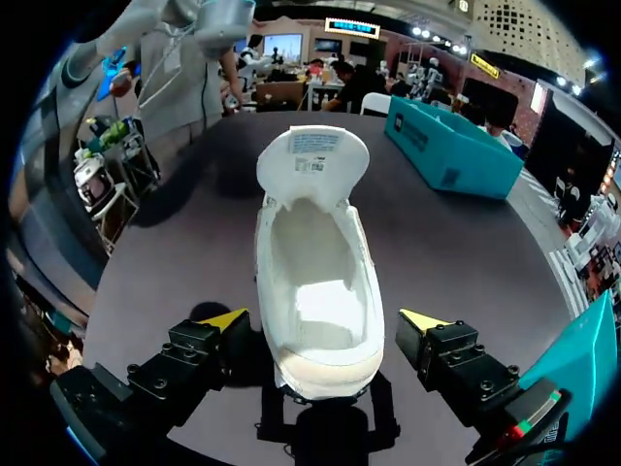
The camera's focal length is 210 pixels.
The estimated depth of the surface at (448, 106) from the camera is 2.61 m.
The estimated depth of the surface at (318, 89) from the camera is 2.09 m.
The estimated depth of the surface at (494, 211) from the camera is 0.38 m.
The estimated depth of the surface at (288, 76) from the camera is 1.99 m.
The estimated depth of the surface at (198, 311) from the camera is 0.19 m.
